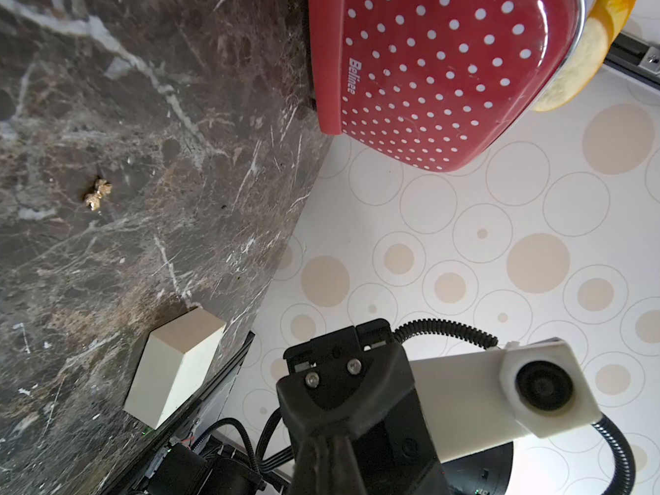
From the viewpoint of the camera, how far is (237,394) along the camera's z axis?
779 mm

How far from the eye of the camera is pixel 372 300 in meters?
0.692

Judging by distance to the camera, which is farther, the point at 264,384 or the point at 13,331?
the point at 264,384

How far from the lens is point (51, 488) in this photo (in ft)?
0.795

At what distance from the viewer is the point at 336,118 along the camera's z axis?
39.3 cm

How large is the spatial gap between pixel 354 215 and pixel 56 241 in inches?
21.70

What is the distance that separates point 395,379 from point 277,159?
29.8 centimetres

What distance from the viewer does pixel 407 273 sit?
67.1 centimetres

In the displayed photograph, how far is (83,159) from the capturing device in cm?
15.0

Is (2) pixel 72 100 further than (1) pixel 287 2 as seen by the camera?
No

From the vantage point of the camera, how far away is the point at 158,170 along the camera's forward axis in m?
0.201

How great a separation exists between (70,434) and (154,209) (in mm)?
172

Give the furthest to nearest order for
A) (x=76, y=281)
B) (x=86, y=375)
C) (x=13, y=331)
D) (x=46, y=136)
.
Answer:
(x=86, y=375) > (x=76, y=281) > (x=13, y=331) > (x=46, y=136)

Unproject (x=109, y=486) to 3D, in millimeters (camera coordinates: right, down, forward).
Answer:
(-245, 249, 350)

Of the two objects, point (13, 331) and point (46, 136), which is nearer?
point (46, 136)

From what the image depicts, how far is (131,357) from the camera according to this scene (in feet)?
0.889

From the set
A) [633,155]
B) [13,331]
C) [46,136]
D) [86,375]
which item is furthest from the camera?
[633,155]

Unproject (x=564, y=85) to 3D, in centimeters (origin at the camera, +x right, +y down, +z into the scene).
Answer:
(19.7, -12.7, 29.1)

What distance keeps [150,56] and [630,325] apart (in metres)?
0.809

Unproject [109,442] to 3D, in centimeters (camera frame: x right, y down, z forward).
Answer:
(-21.1, 17.5, 30.3)

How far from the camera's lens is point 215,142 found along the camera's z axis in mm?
247

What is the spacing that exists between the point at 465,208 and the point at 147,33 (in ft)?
1.930

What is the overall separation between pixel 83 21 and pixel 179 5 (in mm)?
53
